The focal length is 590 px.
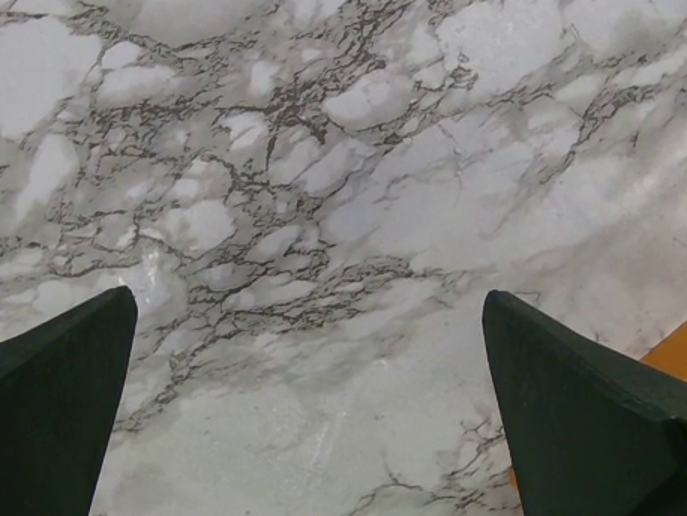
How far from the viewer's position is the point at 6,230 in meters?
0.25

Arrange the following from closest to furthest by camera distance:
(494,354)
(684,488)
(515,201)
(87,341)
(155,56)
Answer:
1. (684,488)
2. (87,341)
3. (494,354)
4. (155,56)
5. (515,201)

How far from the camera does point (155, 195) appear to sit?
257 mm

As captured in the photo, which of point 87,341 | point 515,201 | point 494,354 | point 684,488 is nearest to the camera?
point 684,488

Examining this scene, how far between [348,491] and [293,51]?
0.667 ft

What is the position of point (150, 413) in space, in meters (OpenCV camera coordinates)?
(-0.088, 0.071, 0.270)

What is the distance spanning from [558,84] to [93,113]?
20.7 centimetres

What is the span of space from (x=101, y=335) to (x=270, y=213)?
0.461 ft

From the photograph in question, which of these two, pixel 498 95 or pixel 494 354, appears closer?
pixel 494 354

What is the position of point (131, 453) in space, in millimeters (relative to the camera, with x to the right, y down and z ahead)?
(-97, 90, 271)

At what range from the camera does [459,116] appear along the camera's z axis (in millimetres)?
262

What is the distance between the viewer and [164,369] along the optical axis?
0.27 meters

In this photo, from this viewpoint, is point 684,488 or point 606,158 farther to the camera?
point 606,158

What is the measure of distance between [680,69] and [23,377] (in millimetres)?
289

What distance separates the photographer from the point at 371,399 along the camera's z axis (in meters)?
0.28

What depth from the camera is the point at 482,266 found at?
0.27 m

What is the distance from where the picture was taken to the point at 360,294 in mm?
270

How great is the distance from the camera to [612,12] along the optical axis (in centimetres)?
26.1

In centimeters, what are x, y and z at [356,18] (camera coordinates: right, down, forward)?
(0.6, -10.5, 25.3)

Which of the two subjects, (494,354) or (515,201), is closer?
(494,354)

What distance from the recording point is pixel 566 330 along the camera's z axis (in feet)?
0.38

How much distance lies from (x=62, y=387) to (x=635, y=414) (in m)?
0.10

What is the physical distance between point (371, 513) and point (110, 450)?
12.5cm
